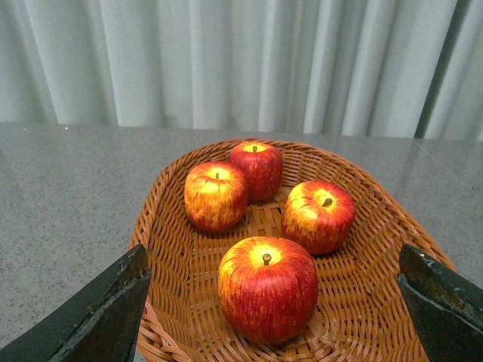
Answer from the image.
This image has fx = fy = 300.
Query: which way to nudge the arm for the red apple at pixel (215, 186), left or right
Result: left
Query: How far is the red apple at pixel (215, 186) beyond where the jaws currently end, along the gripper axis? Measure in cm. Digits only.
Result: 17.7
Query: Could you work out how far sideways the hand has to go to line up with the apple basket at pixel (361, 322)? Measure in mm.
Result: right: 86
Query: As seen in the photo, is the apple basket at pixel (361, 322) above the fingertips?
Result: No
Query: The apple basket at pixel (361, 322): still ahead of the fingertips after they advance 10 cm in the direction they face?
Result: No
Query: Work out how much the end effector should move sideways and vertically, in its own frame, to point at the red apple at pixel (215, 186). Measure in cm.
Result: left: 3.4 and down: 7.9
